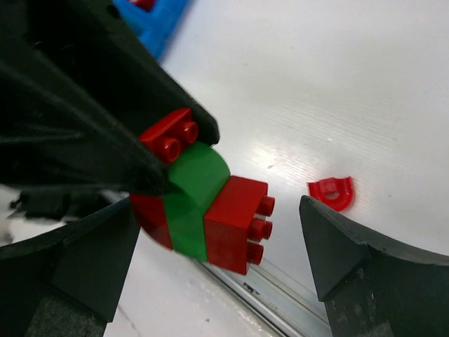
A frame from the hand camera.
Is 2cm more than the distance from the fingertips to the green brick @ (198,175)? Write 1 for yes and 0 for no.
0

